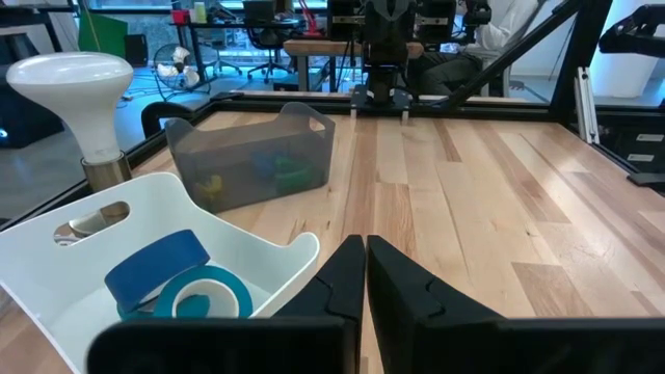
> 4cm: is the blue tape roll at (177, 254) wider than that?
nope
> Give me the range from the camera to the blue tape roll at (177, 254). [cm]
About 22.5cm from the camera.
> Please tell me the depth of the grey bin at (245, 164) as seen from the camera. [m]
It's roughly 0.378m from the lens.
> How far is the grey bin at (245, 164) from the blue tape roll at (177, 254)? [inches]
roughly 6.6in
